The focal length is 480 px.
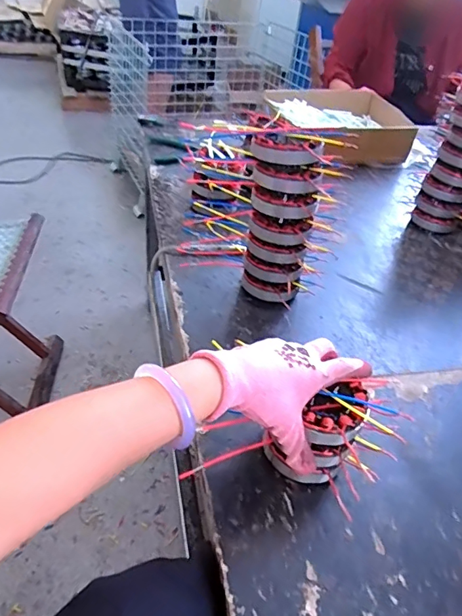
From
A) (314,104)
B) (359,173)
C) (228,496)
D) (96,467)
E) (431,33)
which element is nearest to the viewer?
(96,467)

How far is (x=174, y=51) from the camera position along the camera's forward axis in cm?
210.5

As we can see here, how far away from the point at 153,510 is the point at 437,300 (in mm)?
718

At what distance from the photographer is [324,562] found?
16.84 inches

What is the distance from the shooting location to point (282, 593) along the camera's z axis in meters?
0.40

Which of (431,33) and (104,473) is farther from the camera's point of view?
(431,33)

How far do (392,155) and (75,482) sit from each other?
3.523ft

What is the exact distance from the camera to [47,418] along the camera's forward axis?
31.3 centimetres

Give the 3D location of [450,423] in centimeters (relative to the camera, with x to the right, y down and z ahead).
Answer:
(26.0, 13.6, 56.7)

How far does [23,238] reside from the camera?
3.514 ft

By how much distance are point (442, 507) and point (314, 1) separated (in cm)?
240.1

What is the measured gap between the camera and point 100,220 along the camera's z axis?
72.60 inches

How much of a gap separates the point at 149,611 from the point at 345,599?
0.17 meters

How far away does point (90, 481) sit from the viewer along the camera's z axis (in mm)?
312

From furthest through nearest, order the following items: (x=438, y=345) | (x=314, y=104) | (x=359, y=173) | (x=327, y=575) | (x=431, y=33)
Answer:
1. (x=431, y=33)
2. (x=314, y=104)
3. (x=359, y=173)
4. (x=438, y=345)
5. (x=327, y=575)

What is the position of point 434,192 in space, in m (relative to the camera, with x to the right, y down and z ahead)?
(0.381, -0.216, 0.900)

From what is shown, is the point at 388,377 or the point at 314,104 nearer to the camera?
the point at 388,377

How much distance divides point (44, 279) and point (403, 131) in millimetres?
1157

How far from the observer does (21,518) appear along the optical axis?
0.28 meters

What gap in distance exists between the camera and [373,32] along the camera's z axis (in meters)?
1.49

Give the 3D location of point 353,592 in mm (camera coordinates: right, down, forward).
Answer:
(105, 244, 411)

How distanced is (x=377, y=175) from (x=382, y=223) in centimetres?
22.3

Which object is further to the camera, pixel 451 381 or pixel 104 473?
pixel 451 381
